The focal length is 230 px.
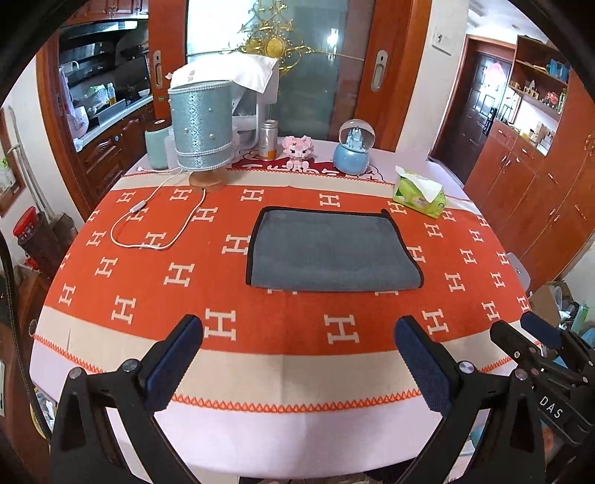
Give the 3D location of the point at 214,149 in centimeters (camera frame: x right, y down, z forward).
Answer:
(-16.4, -20.5, 40.5)

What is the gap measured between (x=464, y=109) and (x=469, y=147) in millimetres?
623

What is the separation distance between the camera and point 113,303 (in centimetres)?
28.8

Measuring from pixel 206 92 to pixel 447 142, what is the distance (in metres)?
3.552

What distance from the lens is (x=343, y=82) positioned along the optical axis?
0.620 meters

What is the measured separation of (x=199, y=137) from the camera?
377mm

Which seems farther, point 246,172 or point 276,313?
point 246,172

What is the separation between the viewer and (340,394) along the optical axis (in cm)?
25.2

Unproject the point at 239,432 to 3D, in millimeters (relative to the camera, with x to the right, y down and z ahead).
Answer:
(-69, 219, 208)

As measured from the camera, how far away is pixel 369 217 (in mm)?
461

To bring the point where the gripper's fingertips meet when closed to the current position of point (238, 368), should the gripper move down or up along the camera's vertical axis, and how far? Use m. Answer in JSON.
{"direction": "down", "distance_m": 0.115}

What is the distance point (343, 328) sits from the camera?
1.030ft

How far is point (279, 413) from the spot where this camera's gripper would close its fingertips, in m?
0.192

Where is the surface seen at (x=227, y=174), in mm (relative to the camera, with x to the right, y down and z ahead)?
(-167, -191, 519)

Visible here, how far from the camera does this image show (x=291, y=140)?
542 mm

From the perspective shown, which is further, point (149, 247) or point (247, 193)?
point (247, 193)

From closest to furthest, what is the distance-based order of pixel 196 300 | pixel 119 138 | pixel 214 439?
1. pixel 214 439
2. pixel 196 300
3. pixel 119 138

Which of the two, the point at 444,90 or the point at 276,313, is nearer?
the point at 276,313

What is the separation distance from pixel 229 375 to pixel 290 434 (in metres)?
0.109

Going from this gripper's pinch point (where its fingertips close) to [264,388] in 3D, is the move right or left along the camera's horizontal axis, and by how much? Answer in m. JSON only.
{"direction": "left", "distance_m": 0.039}

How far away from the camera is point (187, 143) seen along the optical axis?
0.382 metres

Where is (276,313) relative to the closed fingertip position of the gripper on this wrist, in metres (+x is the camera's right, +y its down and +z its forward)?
(-0.028, 0.053, 0.190)

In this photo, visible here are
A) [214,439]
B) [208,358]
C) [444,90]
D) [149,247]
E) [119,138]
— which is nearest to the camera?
[214,439]

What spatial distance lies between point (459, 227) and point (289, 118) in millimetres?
673

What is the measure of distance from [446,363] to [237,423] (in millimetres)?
257

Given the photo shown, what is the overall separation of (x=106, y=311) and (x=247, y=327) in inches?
9.84

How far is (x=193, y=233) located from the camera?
40.5 cm
